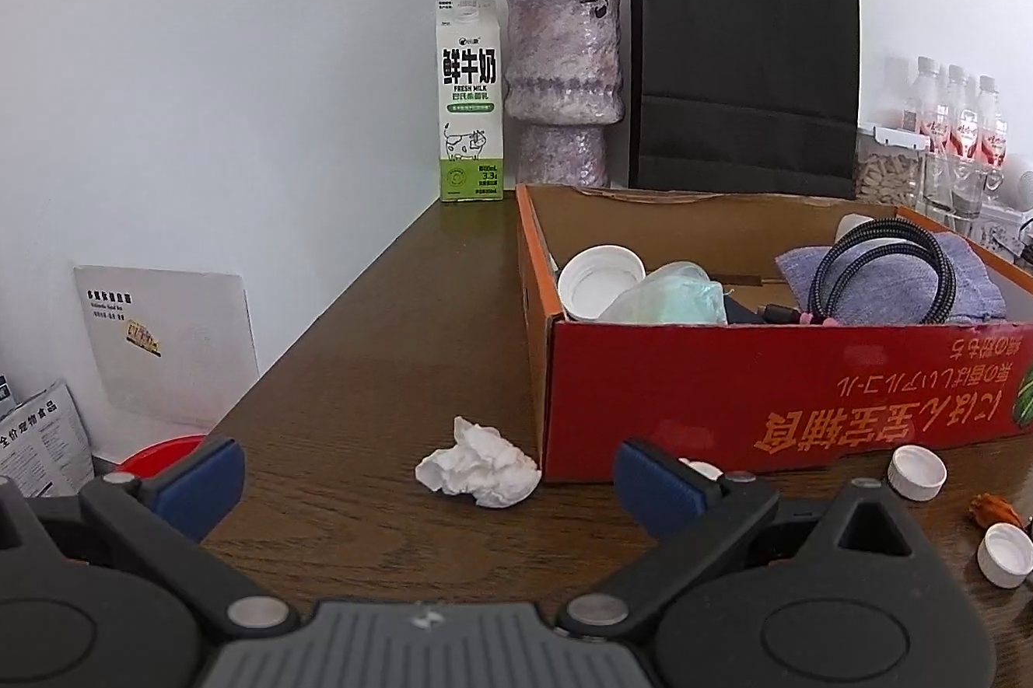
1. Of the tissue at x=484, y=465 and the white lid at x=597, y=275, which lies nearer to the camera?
The tissue.
